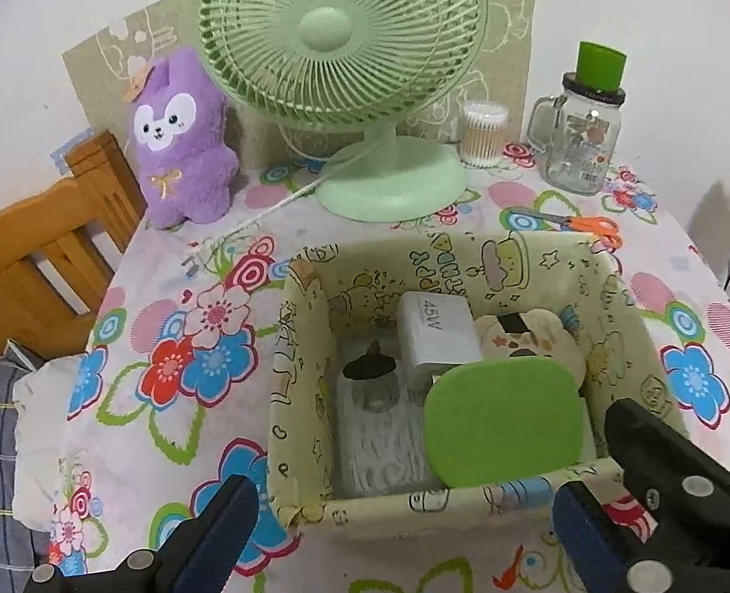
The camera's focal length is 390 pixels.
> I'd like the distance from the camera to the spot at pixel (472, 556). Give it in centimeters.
roughly 18.8 cm
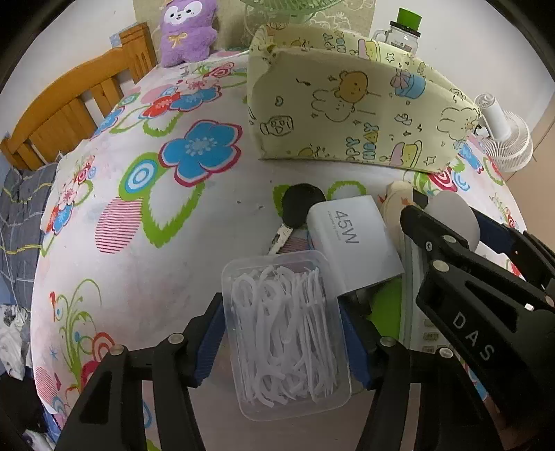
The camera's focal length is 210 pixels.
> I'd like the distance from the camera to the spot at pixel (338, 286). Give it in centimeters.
roughly 10.8 cm
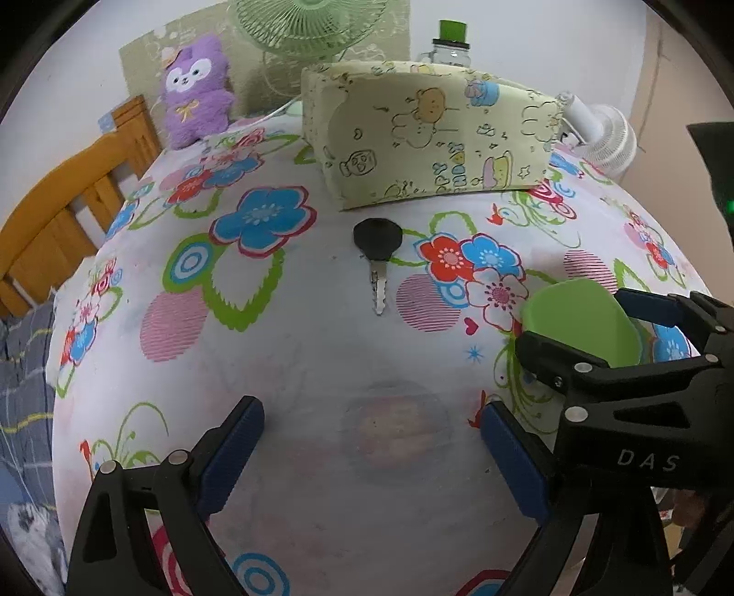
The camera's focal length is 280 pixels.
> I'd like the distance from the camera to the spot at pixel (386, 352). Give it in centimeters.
roughly 13.3 cm
